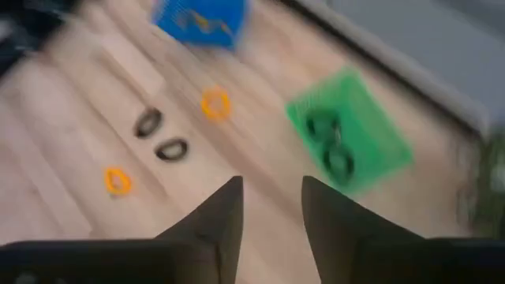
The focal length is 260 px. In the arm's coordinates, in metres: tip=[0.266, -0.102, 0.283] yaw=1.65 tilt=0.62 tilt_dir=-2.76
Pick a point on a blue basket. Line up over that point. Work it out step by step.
Blue basket: pixel (200, 19)
Spot straight below the gripper: (297, 199)
Gap right in the picture ≈ -0.160 m
Gap up in the picture ≈ 0.322 m
Picture right, in the arm's axes = (cos(yaw), sin(yaw)) = (cos(1.65), sin(1.65)) = (-0.079, 0.997)
Picture up, in the arm's axes = (-sin(yaw), cos(yaw)) = (-0.997, -0.079)
Move = gap right * picture right + gap up * picture up = -0.160 * (-0.079, 0.997) + 0.322 * (-0.997, -0.079) = (-0.308, -0.185) m
Goal = tip + move = (0.266, -0.102) + (-0.308, -0.185) = (-0.042, -0.287) m
Length of the move = sqrt((-0.308)^2 + (-0.185)^2) = 0.359 m
Already lined up (within 0.02 m)? 0.359 >= 0.02, so no
